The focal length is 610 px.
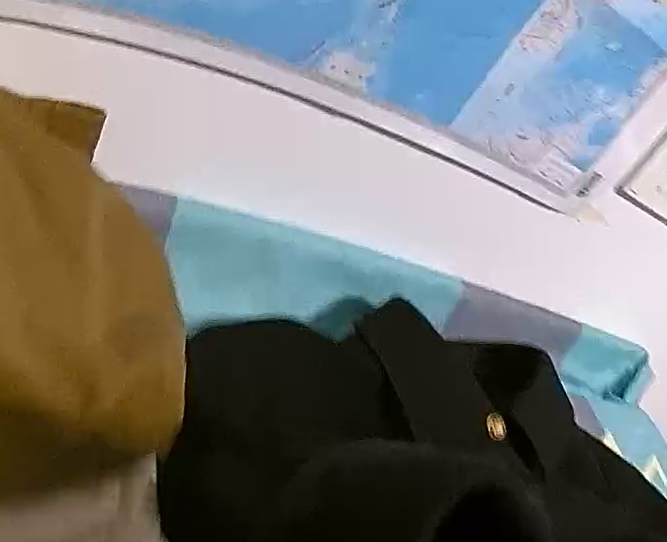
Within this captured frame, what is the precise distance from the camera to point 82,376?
0.677 ft

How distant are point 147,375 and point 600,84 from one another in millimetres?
374

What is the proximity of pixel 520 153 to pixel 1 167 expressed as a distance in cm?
35.6

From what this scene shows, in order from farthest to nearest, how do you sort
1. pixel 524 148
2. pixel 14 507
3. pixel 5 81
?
pixel 524 148, pixel 5 81, pixel 14 507

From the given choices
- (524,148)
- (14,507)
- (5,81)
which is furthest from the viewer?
(524,148)

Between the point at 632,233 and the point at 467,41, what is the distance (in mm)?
269

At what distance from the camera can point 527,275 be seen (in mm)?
532

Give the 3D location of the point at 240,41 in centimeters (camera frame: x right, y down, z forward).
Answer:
(-5.9, -14.1, 34.9)

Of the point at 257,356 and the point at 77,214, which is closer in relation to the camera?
the point at 77,214

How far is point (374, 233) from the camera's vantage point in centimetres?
46.7

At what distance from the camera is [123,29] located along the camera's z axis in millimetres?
325

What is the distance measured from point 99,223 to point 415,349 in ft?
0.730

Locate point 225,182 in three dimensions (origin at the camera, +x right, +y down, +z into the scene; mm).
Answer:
(-74, -62, 409)

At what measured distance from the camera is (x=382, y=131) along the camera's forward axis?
413mm

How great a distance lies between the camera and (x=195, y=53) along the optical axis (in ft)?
1.138

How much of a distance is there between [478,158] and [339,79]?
0.125 meters

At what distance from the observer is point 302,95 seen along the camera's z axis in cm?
38.2

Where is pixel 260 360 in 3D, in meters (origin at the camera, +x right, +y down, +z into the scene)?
(-0.041, 0.048, 0.331)

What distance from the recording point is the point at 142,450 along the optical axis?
22.3cm

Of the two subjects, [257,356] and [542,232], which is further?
[542,232]

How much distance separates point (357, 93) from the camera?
0.390 meters

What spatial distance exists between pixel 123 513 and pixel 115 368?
6.0 centimetres

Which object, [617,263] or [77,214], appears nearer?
[77,214]
